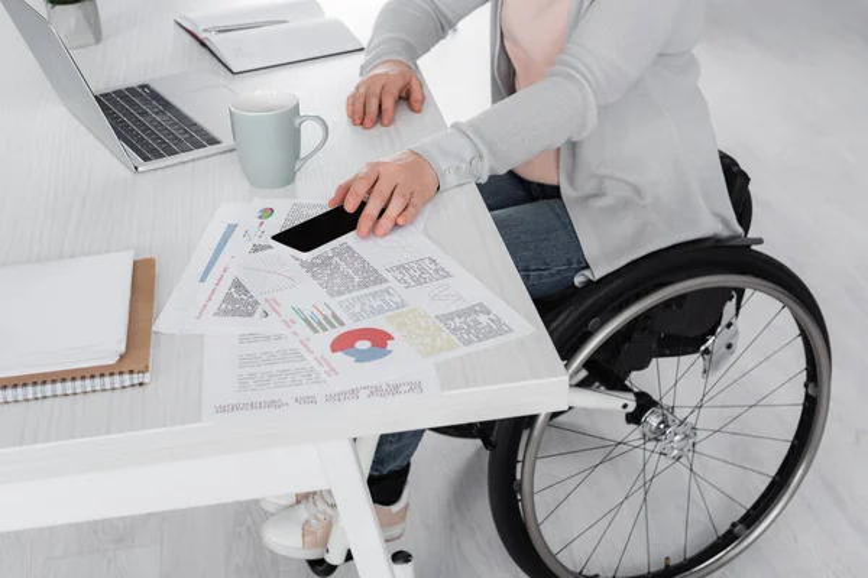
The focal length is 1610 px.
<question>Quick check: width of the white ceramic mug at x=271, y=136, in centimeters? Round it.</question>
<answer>About 10 centimeters.</answer>
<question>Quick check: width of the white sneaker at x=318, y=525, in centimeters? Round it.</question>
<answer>About 8 centimeters.</answer>
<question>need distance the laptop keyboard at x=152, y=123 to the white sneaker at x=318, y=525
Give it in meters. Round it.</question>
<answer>About 0.54 meters.</answer>
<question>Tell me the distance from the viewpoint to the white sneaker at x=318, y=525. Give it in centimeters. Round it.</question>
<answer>About 201 centimeters.</answer>
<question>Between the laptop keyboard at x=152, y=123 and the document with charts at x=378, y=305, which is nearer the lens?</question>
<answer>The document with charts.</answer>
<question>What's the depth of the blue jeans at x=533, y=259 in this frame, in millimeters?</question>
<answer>About 1868 millimeters.</answer>
